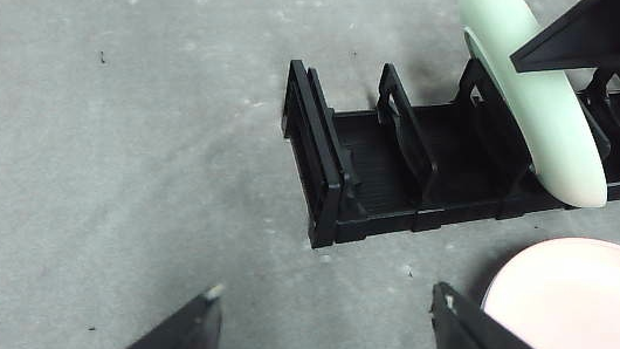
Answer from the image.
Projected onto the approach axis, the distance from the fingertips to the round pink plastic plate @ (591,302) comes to 23.8 cm.
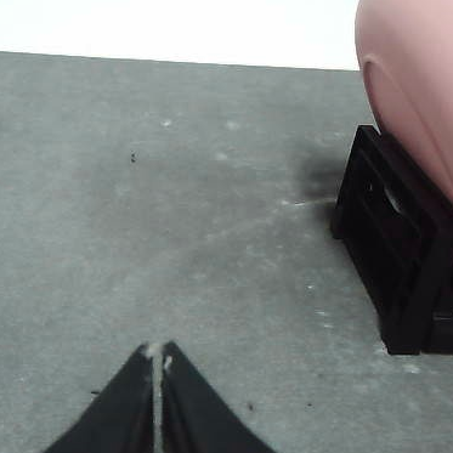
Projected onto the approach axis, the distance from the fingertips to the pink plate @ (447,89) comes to 12.3 cm.
